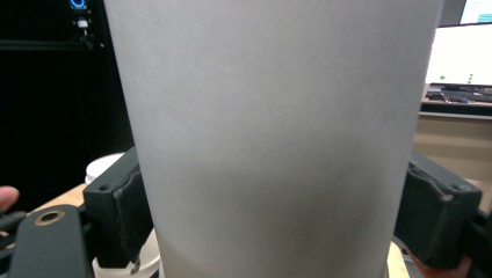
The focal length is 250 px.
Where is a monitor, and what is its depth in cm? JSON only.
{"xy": [460, 61], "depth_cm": 153.0}
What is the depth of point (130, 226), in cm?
7.0
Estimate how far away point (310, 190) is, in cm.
4.7
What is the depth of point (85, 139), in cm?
140.1
